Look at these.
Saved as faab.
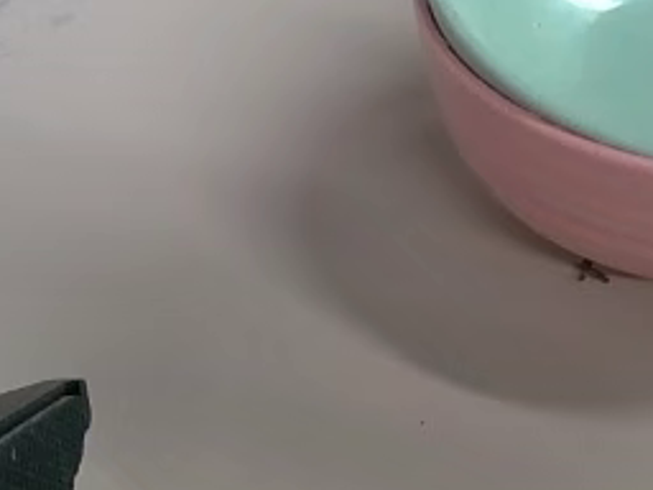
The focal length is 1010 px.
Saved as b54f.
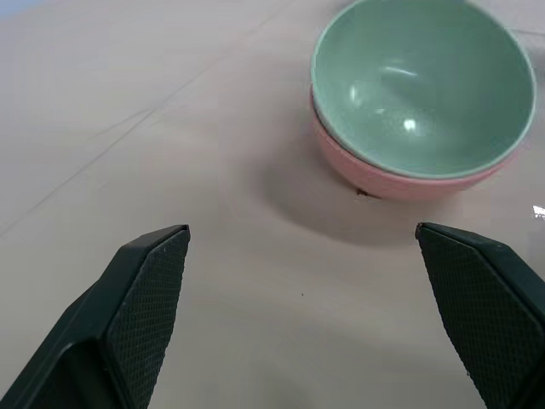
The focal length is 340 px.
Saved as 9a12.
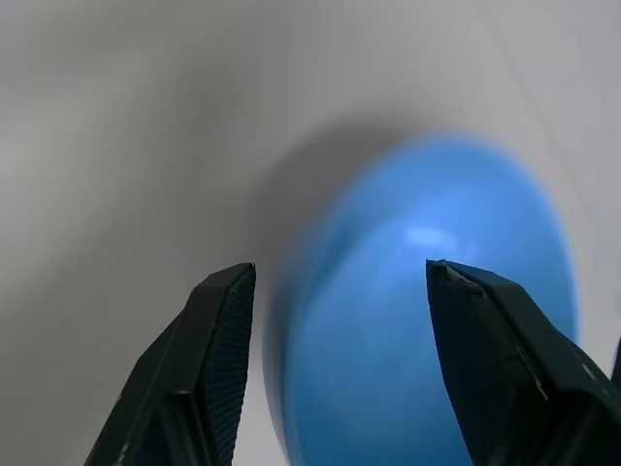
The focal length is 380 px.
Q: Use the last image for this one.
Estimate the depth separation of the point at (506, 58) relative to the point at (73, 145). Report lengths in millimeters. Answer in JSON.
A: {"answer_mm": 120}
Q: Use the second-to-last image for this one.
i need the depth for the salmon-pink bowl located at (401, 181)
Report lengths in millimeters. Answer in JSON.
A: {"answer_mm": 187}
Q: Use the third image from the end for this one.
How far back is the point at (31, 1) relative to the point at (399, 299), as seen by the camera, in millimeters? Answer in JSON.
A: {"answer_mm": 103}
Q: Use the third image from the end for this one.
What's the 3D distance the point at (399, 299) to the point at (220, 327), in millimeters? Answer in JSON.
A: {"answer_mm": 43}
